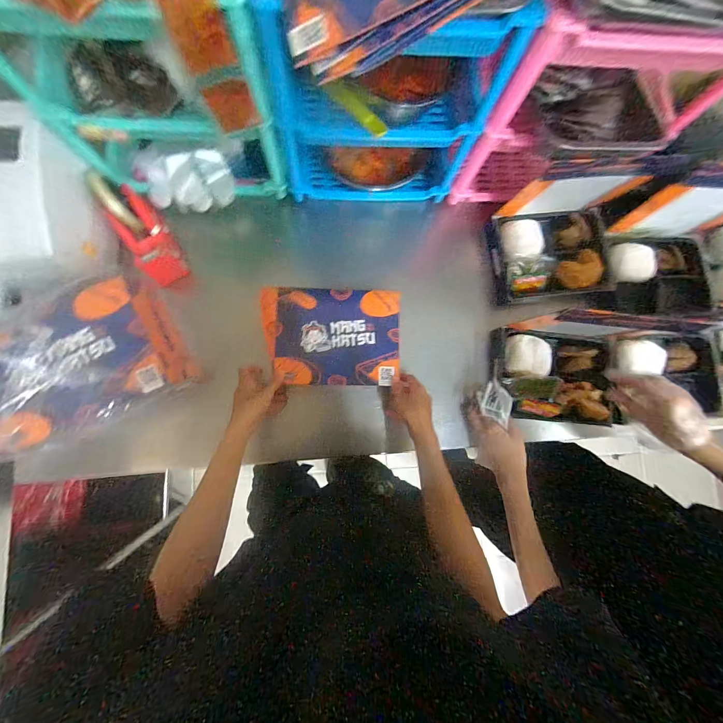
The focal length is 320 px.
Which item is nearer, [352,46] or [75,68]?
[352,46]

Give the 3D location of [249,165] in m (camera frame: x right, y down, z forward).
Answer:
(-0.202, -0.355, 0.572)

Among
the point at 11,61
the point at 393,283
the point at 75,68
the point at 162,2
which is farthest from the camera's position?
the point at 393,283

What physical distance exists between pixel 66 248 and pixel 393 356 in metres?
0.515

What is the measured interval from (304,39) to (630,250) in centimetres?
70.2

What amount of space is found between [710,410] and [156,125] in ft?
3.700

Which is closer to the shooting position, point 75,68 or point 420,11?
point 420,11

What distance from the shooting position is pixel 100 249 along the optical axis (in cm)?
50.6

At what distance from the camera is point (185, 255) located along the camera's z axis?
1.894 ft

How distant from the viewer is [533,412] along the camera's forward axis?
1.904ft

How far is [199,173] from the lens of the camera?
1.781 feet

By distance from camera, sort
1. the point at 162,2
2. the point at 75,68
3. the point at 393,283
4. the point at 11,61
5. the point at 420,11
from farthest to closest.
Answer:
the point at 393,283
the point at 75,68
the point at 11,61
the point at 162,2
the point at 420,11

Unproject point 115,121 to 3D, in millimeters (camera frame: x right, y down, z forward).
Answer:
(-341, -332, 436)

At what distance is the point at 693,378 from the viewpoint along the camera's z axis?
0.664m

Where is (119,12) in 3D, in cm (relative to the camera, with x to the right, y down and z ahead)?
(-23.2, -33.4, 30.2)

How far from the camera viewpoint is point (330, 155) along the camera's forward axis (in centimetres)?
59.6

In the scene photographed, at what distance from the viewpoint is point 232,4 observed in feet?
0.995

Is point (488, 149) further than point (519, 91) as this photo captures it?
Yes

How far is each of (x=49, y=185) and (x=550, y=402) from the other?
2.774ft

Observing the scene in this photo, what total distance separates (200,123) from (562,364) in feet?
2.455

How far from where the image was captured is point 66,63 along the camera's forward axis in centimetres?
41.2

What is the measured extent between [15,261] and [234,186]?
331mm

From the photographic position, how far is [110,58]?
427 mm
